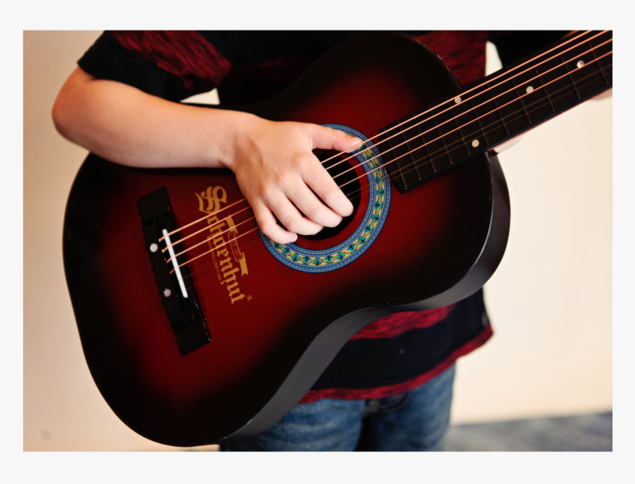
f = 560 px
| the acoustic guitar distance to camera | 44.3 cm |
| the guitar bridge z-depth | 47.6 cm |
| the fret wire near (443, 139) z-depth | 41.5 cm |
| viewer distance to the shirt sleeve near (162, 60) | 47.7 cm |
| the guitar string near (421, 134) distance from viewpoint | 42.3 cm |
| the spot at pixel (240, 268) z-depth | 46.8 cm |
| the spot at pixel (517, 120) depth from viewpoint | 39.7 cm |
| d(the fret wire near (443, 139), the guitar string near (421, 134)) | 1.7 cm |
